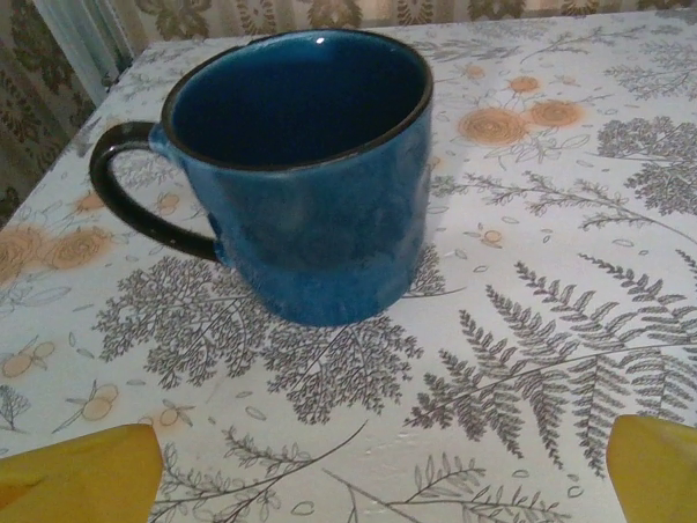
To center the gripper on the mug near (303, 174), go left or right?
Left.

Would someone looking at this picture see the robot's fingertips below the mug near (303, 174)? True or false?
True.

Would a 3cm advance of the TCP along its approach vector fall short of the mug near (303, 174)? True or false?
True.

